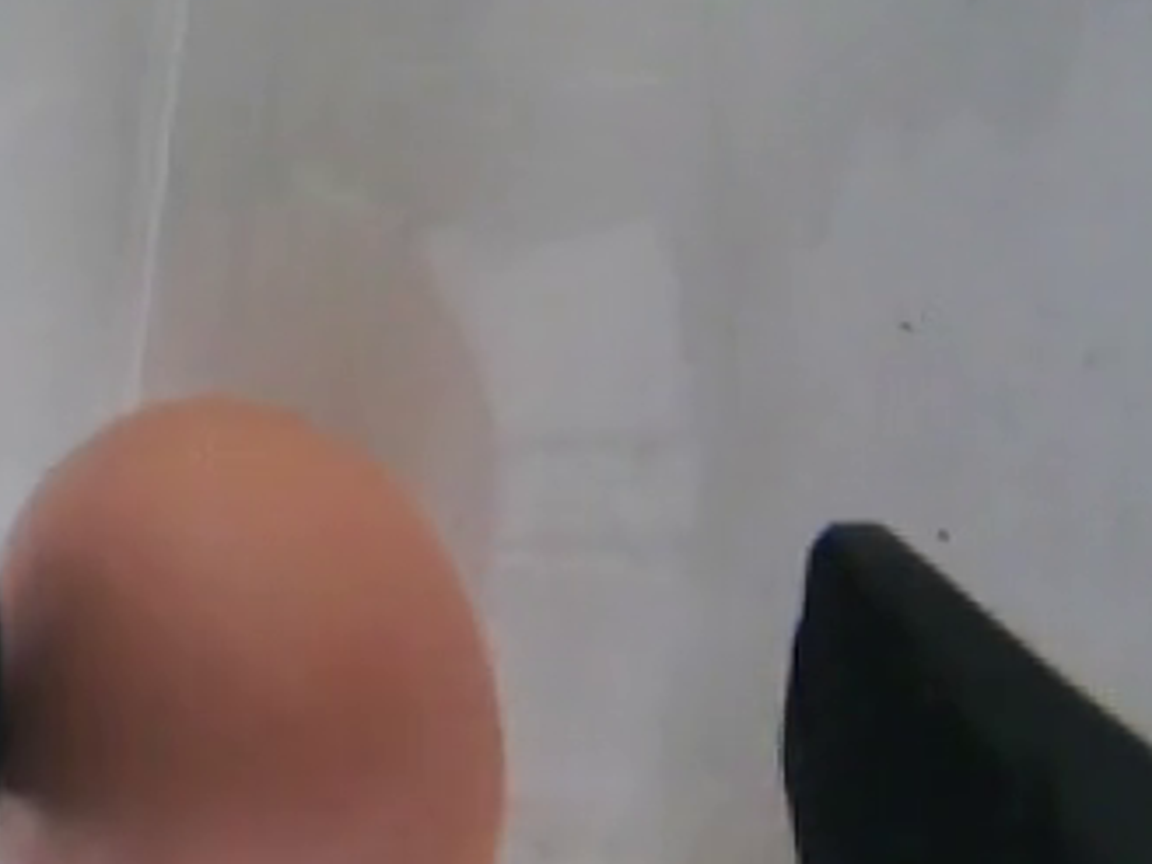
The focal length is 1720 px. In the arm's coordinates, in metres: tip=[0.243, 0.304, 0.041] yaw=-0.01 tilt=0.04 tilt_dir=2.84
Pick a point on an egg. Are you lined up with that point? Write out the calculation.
Egg: at (253, 736)
Going straight down, the gripper lands at: (408, 577)
Gap right in the image ≈ -0.010 m
Gap up in the image ≈ -0.006 m
Image right, in the arm's axes = (cos(yaw), sin(yaw)) = (cos(-0.01), sin(-0.01)) = (1.000, -0.010)
Image up, in the arm's axes = (-sin(yaw), cos(yaw)) = (0.010, 1.000)
Move = gap right × image right + gap up × image up = -0.010 × (1.000, -0.010) + (-0.006) × (0.010, 1.000) = (-0.010, -0.006) m
Goal = tip + move = (0.243, 0.304) + (-0.010, -0.006) = (0.233, 0.298) m
Length of the move = √((-0.010)² + (-0.006)²) = 0.012 m
Lined up (within 0.02 m)? 0.012 < 0.02, so yes
